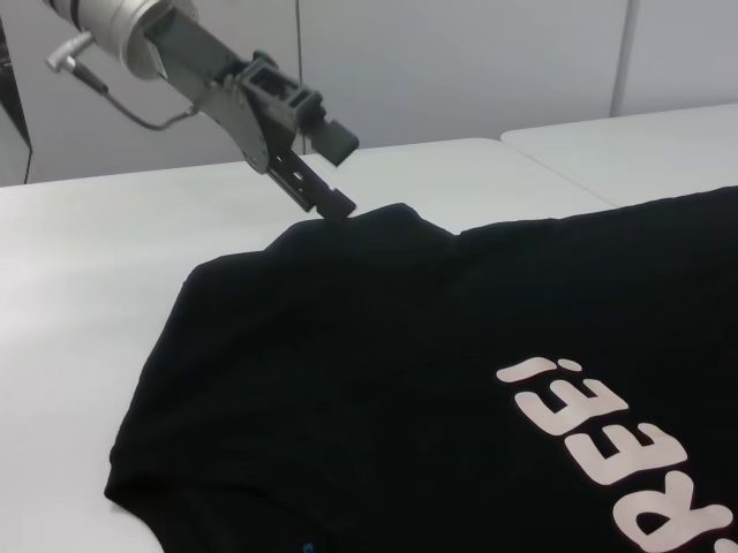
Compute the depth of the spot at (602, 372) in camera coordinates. 15.9 inches
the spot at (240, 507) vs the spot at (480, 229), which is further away the spot at (480, 229)
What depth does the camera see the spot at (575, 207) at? 24.4 inches
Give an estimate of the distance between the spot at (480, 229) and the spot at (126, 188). 13.6 inches
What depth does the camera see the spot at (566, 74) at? 33.9 inches
